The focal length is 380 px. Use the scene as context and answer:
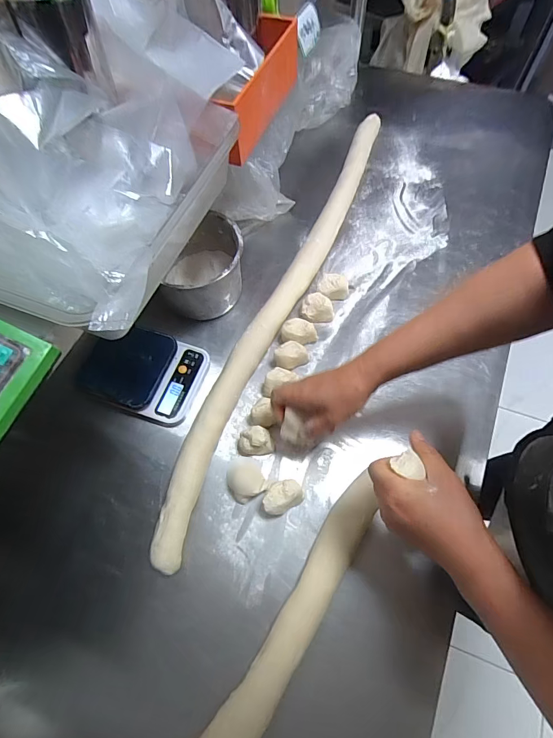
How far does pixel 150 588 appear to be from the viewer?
18.91 inches

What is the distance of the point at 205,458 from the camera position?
1.725 ft

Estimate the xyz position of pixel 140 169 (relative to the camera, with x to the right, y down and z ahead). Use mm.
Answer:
(-135, -196, 381)

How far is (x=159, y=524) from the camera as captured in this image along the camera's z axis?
489 millimetres

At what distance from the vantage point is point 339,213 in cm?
74.0

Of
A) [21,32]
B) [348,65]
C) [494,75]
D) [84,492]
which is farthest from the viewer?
[494,75]

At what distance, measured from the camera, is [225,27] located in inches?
16.78

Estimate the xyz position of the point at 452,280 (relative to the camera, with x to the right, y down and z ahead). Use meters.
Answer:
(0.309, -0.153, 0.674)

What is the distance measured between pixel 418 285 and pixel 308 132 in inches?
18.72

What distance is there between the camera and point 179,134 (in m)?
0.42

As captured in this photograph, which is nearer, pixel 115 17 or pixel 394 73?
pixel 115 17

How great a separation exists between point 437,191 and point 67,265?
73.9 centimetres

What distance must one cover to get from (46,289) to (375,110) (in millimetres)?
879

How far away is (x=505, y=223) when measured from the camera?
739mm

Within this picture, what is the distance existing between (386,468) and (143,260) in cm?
29.3

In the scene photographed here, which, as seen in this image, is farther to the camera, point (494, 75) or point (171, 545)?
point (494, 75)

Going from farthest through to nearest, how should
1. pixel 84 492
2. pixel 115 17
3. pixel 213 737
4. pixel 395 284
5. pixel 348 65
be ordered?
1. pixel 348 65
2. pixel 395 284
3. pixel 84 492
4. pixel 115 17
5. pixel 213 737

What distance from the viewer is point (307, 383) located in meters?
0.47

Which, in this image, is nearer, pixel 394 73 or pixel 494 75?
pixel 394 73

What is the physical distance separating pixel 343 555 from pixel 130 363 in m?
0.41

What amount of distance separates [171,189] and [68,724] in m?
0.78

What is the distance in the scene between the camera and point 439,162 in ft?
2.70

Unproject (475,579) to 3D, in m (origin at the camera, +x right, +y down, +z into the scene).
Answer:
(0.161, 0.171, 0.303)
